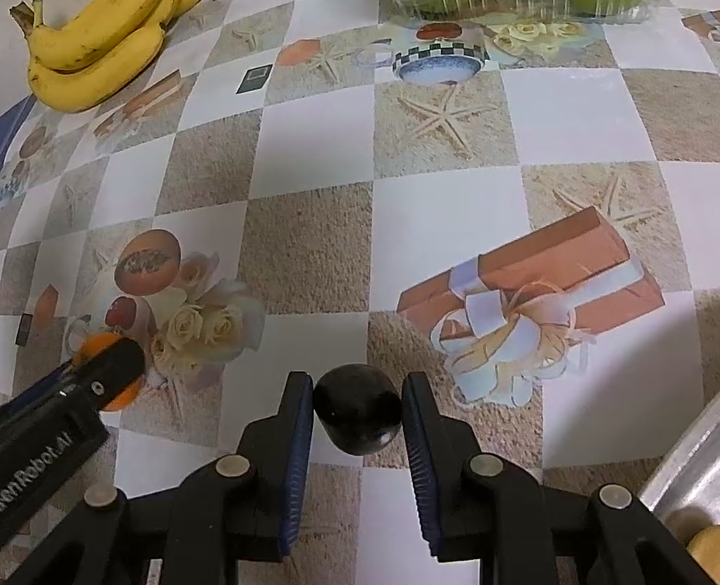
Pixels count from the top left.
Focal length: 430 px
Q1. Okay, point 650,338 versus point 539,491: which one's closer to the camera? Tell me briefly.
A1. Closer: point 539,491

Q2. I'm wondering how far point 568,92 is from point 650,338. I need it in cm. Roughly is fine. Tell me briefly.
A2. approx 12 centimeters

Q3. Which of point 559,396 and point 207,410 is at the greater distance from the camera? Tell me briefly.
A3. Looks like point 207,410.

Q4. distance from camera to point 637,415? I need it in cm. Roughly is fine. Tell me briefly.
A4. Roughly 13 centimeters.

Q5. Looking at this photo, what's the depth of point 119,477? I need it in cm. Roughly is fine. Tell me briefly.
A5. Roughly 18 centimeters from the viewpoint.

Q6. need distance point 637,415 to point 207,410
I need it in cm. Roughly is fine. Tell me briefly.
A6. 18 centimeters or so.

